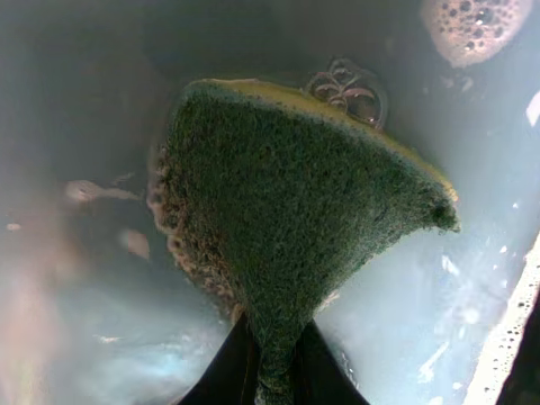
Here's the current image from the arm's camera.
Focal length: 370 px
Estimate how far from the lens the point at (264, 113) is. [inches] Approximately 2.9 inches.
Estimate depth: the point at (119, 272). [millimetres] About 93 millimetres.
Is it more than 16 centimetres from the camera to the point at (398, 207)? No.
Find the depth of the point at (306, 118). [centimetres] Roughly 7.3 centimetres.
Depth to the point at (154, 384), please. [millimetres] The camera is 108 millimetres from the point at (154, 384).
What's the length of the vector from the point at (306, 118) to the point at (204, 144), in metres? Looks like 0.022 metres.
